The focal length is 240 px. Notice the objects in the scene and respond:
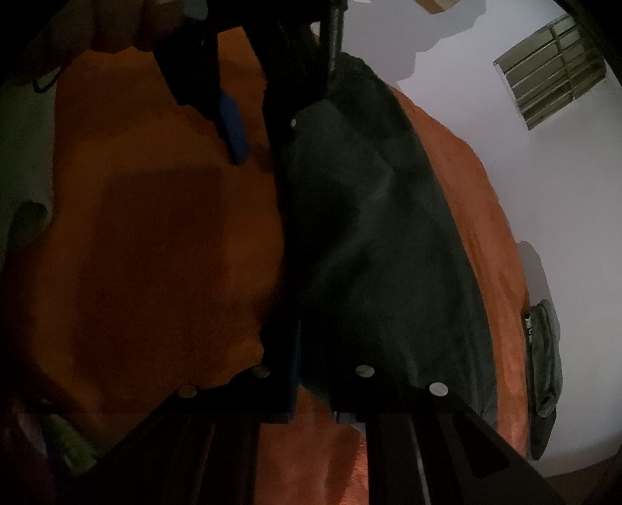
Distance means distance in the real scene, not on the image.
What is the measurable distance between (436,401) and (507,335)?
0.49 meters

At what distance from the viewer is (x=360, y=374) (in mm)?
85

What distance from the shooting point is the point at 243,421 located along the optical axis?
0.200 ft

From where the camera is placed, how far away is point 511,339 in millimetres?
373

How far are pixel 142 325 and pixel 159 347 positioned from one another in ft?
0.05

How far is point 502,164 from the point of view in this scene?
866 millimetres

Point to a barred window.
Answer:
(552,70)

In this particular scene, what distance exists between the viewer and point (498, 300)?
0.38 meters

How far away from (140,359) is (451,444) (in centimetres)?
14.2

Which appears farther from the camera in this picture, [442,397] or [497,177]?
[497,177]

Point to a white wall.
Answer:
(525, 175)

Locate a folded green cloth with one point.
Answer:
(544, 361)

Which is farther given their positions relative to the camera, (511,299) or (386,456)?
(511,299)

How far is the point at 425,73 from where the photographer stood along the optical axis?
681 millimetres

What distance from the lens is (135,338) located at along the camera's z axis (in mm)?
98

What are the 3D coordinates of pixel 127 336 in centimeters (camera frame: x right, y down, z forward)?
(-9.9, 3.9, 9.6)

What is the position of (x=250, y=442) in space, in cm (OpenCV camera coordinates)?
(-1.8, 5.1, 5.4)

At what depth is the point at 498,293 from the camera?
15.58 inches

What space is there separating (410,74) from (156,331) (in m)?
1.14
